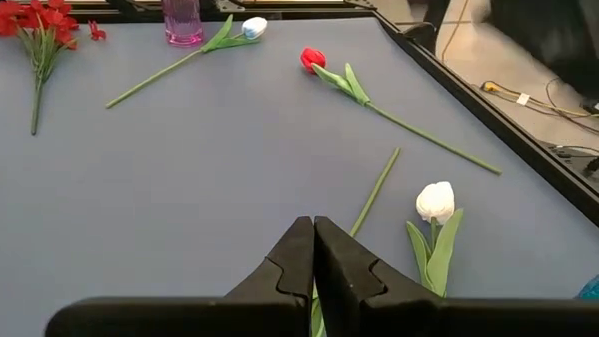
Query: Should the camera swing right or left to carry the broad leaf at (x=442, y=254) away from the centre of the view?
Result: left
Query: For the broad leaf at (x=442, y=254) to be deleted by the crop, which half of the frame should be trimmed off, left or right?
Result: right
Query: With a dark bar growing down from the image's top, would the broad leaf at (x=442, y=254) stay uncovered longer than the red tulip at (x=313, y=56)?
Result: yes
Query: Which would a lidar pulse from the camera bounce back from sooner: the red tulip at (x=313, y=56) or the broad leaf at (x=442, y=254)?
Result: the broad leaf
